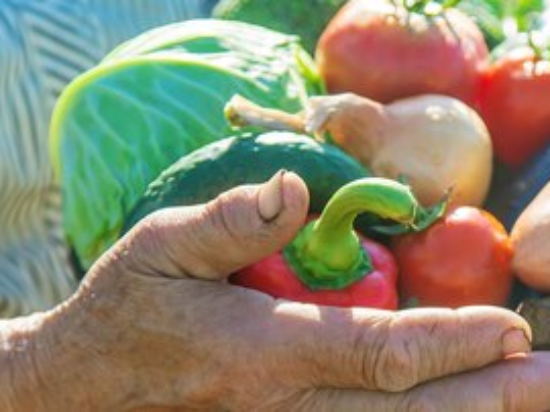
How long would the ripe tomato at (400, 52) be if I held it up to a ruler (cm)? Answer in JSON. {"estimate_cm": 6.4}
